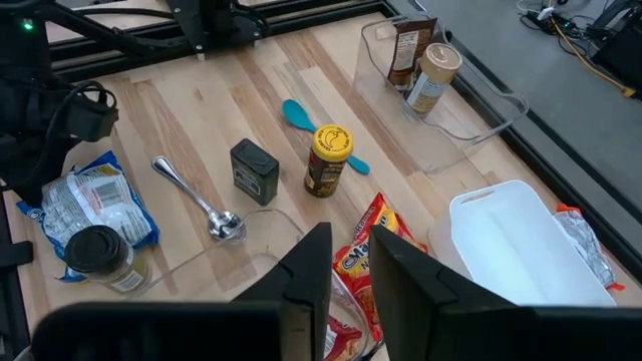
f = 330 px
Which is the closer of the two, the spot at pixel column 270, row 75 or the spot at pixel column 422, row 300?
The spot at pixel column 422, row 300

Would you say the spot at pixel column 402, row 249 lies more than 0.04 metres from where the camera is? Reply YES or NO.
YES

Farther one, the spot at pixel column 35, row 173 or the spot at pixel column 302, row 249?
The spot at pixel column 35, row 173

Quick one: depth of the spot at pixel column 406, row 296?
Approximately 0.071 metres

Please tell me the depth of the spot at pixel column 532, row 295 as seen from the camera.
Approximately 0.444 metres

